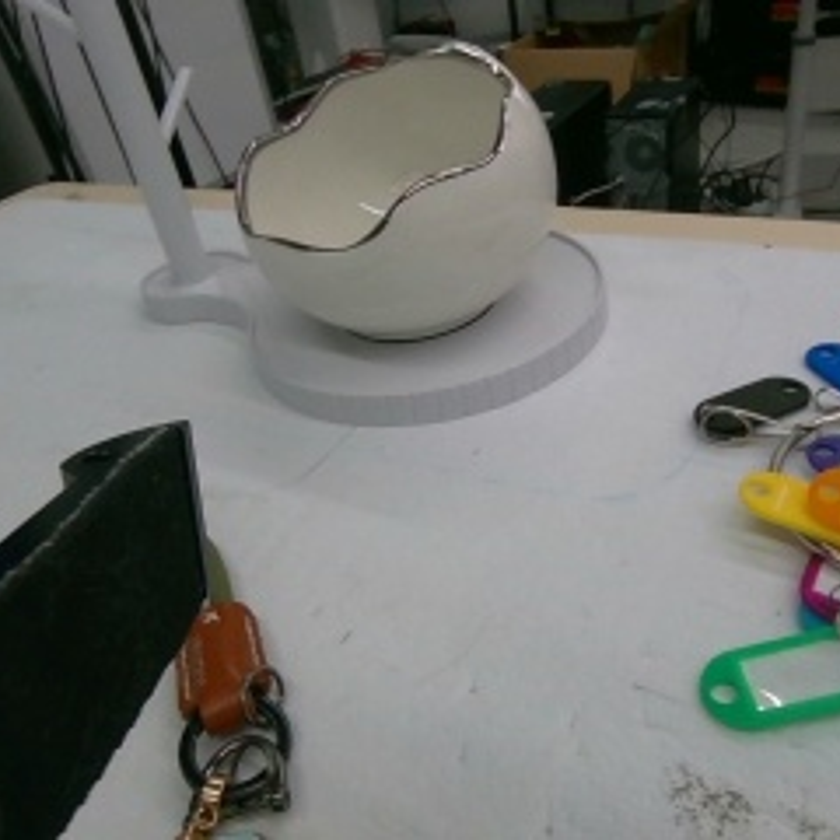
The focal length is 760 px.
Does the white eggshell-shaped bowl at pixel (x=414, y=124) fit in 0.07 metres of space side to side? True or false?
False
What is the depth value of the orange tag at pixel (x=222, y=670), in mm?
~204 millimetres
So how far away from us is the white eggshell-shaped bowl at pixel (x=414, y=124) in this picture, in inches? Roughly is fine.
~14 inches
